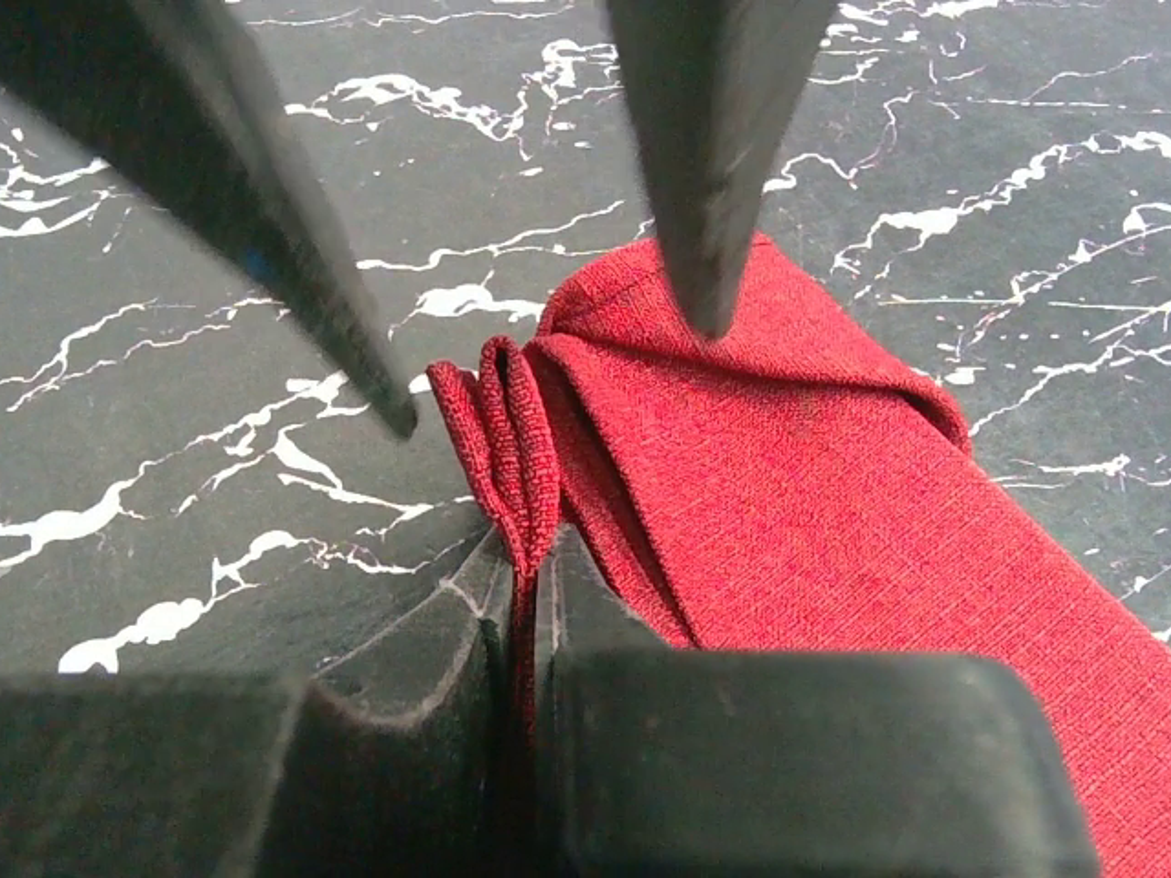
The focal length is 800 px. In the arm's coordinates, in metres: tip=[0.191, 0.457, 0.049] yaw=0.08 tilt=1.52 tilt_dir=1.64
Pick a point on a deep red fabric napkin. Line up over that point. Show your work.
Deep red fabric napkin: pixel (782, 502)
Spot straight below the gripper: (528, 540)
Error right in the image ≈ 0.060 m
Error up in the image ≈ 0.024 m
Image right, in the arm's axes = (cos(yaw), sin(yaw)) = (cos(0.08), sin(0.08)) = (0.997, 0.080)
Image up, in the arm's axes = (-sin(yaw), cos(yaw)) = (-0.080, 0.997)
Move = error right × image right + error up × image up = 0.060 × (0.997, 0.080) + 0.024 × (-0.080, 0.997) = (0.058, 0.029) m
New position = tip + move = (0.191, 0.457) + (0.058, 0.029) = (0.249, 0.486) m
Length of the move = √(0.058² + 0.029²) = 0.065 m
Lined up to begin with (within 0.02 m)? 0.065 ≥ 0.02, so no
